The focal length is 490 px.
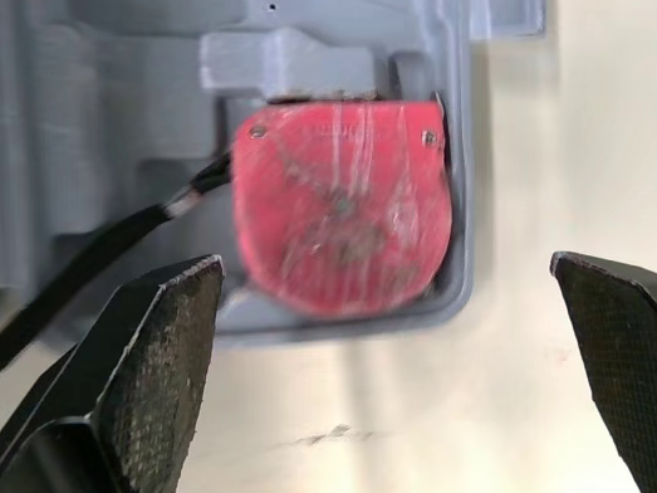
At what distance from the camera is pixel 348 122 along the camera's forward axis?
0.429 ft

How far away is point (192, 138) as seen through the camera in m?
0.133

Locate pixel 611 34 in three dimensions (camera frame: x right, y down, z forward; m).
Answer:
(0.089, -0.067, 0.151)

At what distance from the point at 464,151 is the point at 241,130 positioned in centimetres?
6.2

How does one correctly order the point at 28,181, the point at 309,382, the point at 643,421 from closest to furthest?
the point at 643,421
the point at 28,181
the point at 309,382

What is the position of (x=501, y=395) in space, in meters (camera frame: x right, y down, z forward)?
(0.056, 0.048, 0.157)

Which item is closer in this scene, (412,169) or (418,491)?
(412,169)

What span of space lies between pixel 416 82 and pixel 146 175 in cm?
7.8

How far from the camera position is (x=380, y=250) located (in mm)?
135

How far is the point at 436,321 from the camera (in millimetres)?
144

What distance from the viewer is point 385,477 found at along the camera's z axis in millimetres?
157

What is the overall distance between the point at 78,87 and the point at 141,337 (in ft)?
0.282

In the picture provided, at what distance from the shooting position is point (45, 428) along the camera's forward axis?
0.181 ft

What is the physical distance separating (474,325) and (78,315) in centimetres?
11.4

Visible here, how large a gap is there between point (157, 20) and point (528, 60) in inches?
4.19

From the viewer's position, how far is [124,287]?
0.245 feet

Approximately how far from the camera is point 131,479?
0.062 meters

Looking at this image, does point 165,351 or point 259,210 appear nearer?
point 165,351

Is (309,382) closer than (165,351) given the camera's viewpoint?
No

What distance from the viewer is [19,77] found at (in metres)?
0.119

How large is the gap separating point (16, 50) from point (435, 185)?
0.109 metres

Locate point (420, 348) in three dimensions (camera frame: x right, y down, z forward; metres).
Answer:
(0.028, 0.032, 0.153)

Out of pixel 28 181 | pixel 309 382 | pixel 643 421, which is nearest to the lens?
pixel 643 421
